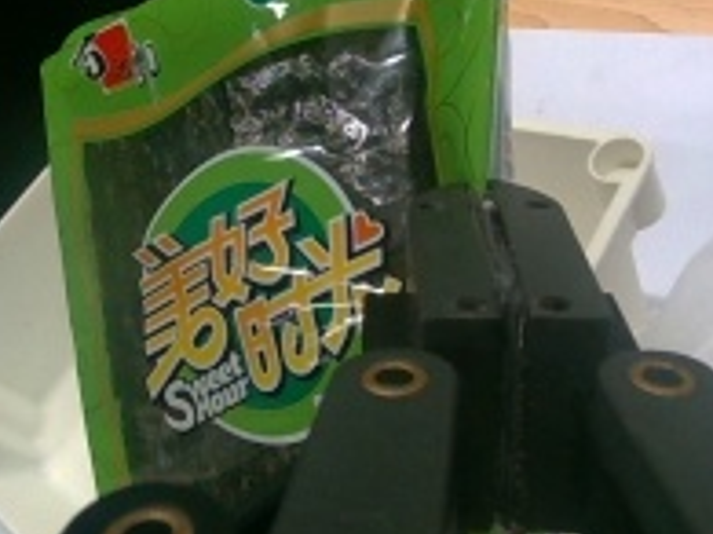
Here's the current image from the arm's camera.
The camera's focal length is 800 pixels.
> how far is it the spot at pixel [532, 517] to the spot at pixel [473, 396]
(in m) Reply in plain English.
roughly 0.014 metres
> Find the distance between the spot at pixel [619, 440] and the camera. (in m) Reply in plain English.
0.065 metres, roughly.
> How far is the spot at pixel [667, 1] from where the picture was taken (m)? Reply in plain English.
That's 0.392 metres.
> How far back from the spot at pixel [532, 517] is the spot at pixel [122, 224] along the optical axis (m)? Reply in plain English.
The spot at pixel [122, 224] is 0.077 metres farther back.
